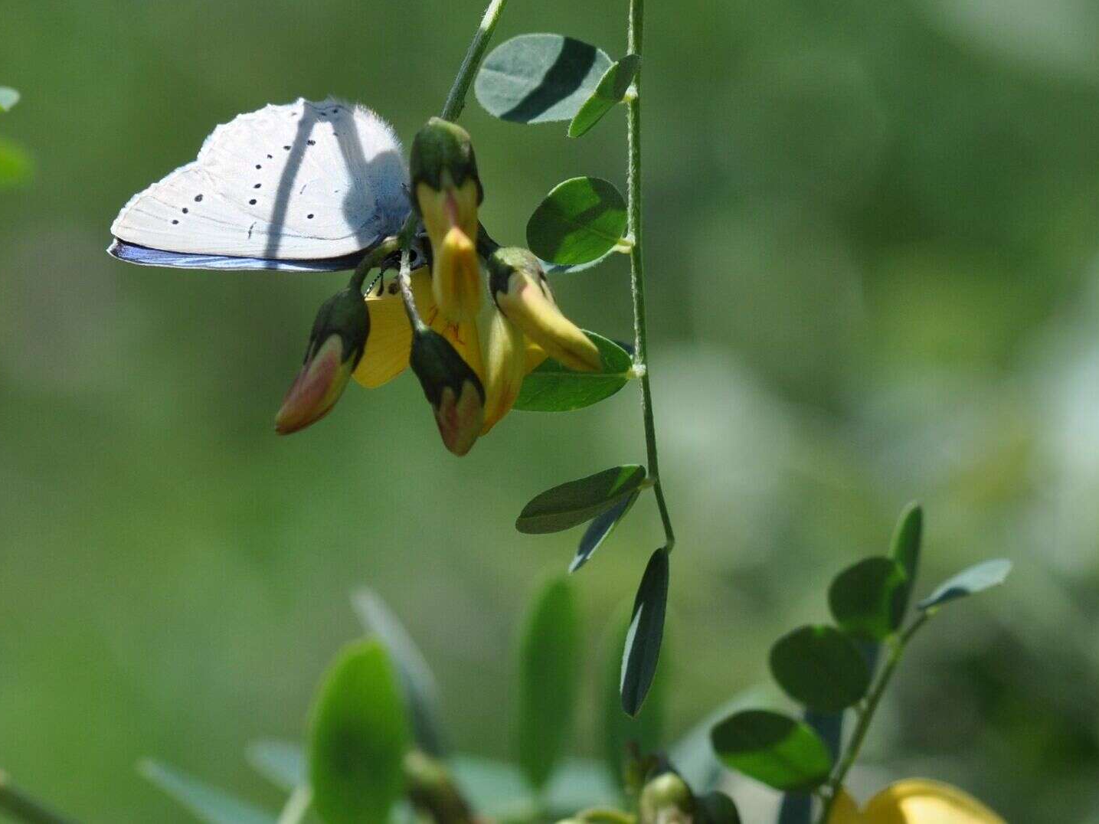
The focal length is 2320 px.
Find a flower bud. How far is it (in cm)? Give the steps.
Pixel: (449, 213)
Opposite edges: (437, 118), (460, 322)
Size in pixels = √((460 − 437)² + (322 − 118)²) = 205 px
Physical size ≈ 1.0 cm
Depth = focal length × physical size / size in pixels = 2320 × 1.0 / 205 = 11.3 cm
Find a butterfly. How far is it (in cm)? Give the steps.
Pixel: (274, 193)
Opposite edges: (114, 237), (406, 161)
Size in pixels = √((406 − 114)² + (237 − 161)²) = 302 px
Physical size ≈ 1.5 cm
Depth = focal length × physical size / size in pixels = 2320 × 1.5 / 302 = 11.5 cm
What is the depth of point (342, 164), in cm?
11.8
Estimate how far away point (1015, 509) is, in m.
0.224
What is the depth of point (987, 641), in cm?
20.8
